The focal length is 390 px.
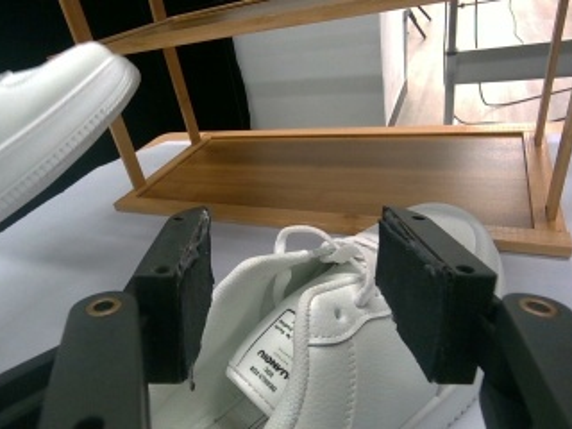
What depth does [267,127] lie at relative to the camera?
2164 mm

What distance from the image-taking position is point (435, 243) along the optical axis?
0.276 feet

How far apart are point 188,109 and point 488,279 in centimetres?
56.9

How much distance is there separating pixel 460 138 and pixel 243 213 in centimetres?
27.4

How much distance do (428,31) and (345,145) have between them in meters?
3.759

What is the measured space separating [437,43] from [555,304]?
147.70 inches

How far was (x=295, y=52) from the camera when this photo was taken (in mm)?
1882

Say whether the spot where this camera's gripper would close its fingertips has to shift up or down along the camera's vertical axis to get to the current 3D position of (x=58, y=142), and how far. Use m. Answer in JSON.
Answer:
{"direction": "up", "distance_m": 0.053}

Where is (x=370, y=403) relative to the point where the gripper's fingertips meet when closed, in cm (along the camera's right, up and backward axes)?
(3.2, -6.8, -4.3)

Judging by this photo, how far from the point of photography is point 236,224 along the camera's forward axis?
410 millimetres

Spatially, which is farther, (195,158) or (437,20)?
(437,20)

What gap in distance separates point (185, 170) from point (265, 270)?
1.257 ft

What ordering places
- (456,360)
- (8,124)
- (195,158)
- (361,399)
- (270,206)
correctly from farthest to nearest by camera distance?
(195,158) → (270,206) → (8,124) → (361,399) → (456,360)

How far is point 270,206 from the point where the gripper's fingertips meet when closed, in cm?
30.7

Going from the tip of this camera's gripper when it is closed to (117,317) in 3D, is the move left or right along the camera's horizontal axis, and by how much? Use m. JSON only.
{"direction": "left", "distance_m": 0.029}

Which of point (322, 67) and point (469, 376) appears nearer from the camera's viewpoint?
point (469, 376)

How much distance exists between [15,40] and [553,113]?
228.3 cm

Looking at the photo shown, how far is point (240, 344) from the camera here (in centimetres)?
19.9

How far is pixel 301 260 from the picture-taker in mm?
193

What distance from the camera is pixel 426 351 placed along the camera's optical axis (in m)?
0.081

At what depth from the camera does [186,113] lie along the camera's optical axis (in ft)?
1.901

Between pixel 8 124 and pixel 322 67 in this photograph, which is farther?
pixel 322 67

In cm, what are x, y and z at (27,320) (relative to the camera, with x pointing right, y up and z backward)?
(-23.5, -9.7, -33.7)

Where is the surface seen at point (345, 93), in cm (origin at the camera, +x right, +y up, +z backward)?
(28.8, 58.8, -191.2)

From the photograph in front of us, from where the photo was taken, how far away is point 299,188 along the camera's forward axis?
440 millimetres

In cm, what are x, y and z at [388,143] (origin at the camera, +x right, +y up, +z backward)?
(12.7, 8.8, -49.4)

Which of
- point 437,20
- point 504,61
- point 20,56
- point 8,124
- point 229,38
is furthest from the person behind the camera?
point 437,20
